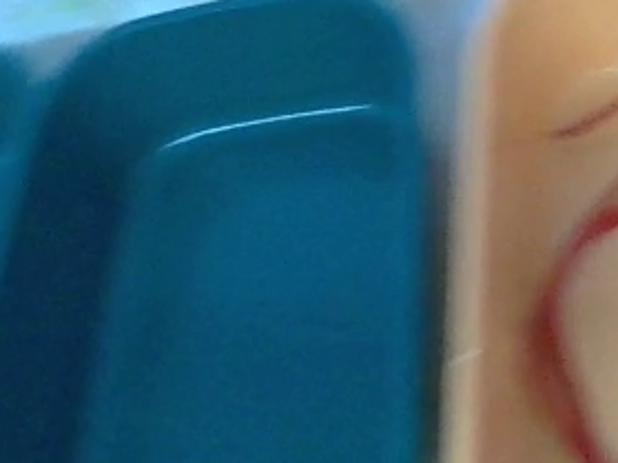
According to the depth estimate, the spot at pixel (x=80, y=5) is 50.0 cm from the camera.
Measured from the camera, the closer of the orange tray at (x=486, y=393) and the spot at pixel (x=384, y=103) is the orange tray at (x=486, y=393).
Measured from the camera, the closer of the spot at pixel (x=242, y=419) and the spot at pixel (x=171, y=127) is the spot at pixel (x=242, y=419).
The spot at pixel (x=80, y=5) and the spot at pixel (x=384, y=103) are 22.2 cm apart.
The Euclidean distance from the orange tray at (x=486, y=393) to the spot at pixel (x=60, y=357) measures 18.0 cm.
